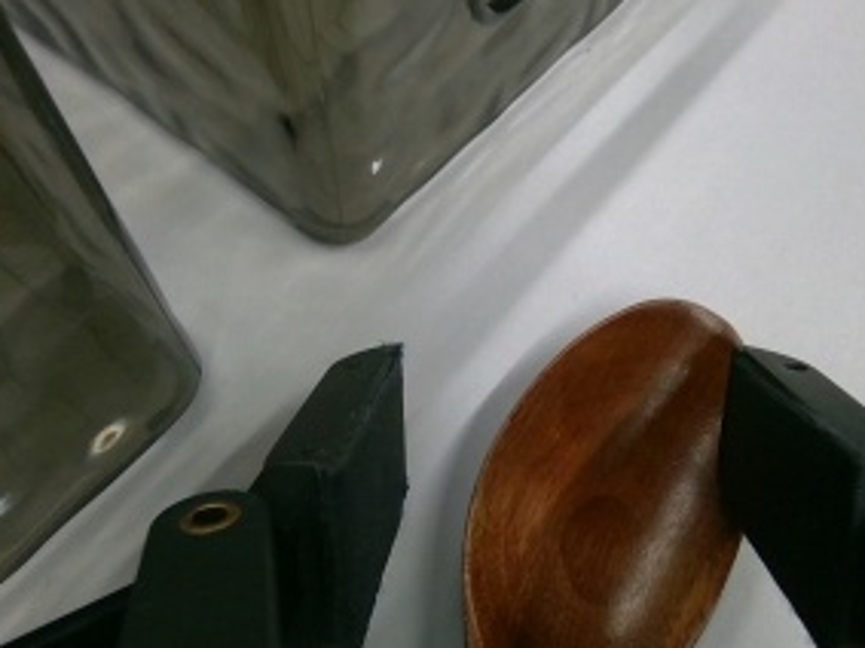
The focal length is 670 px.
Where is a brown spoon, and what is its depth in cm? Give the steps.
Pixel: (600, 554)
Opposite edges: (472, 510), (719, 510)
Size in pixels = 719 − 472 = 247 px
True size ≈ 3.4 cm
Distance from the camera = focal length × true size / size in pixels = 670 × 3.4 / 247 = 9.2 cm
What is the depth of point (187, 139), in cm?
13.0
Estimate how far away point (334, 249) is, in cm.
13.1
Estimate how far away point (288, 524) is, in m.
0.07
